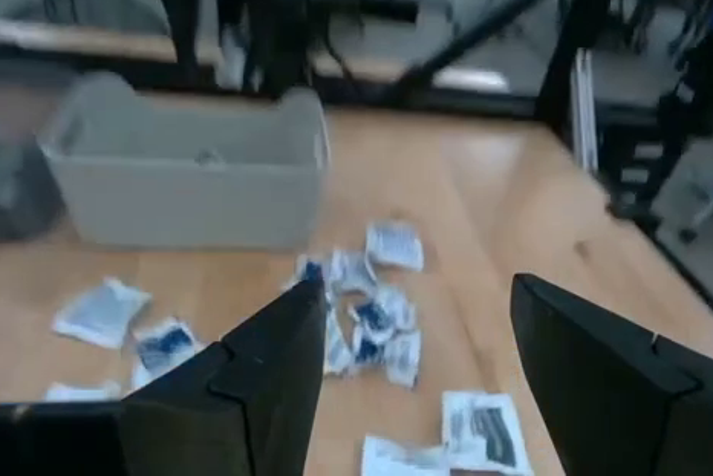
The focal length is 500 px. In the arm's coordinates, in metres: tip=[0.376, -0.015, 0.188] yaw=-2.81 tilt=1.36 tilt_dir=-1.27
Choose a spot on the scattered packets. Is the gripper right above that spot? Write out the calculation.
Scattered packets: at (369, 314)
Where the gripper would land: below the picture
Offset right in the picture ≈ 0.016 m
Offset up in the picture ≈ 0.173 m
Picture right, in the arm's axes = (cos(yaw), sin(yaw)) = (cos(-2.81), sin(-2.81)) = (-0.946, -0.326)
Picture up, in the arm's axes = (-sin(yaw), cos(yaw)) = (0.326, -0.946)
Move = offset right * picture right + offset up * picture up = 0.016 * (-0.946, -0.326) + 0.173 * (0.326, -0.946) = (0.041, -0.169) m
New position = tip + move = (0.376, -0.015) + (0.041, -0.169) = (0.417, -0.184) m
Distance to move = sqrt(0.041^2 + (-0.169)^2) = 0.174 m
Lined up (within 0.02 m)? 0.174 >= 0.02, so no
